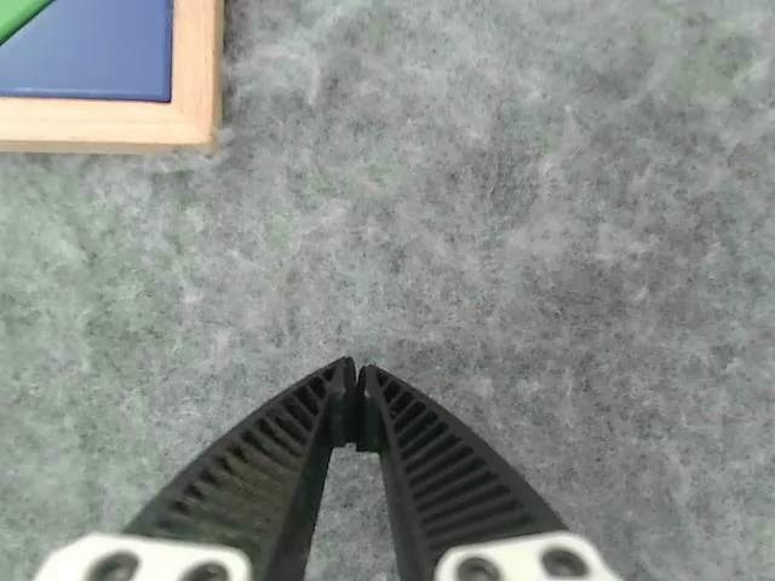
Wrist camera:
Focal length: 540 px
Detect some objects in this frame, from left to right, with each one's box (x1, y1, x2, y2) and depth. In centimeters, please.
1. blue puzzle piece: [0, 0, 172, 102]; 12.4 cm
2. wooden puzzle tray: [0, 0, 223, 153]; 12.4 cm

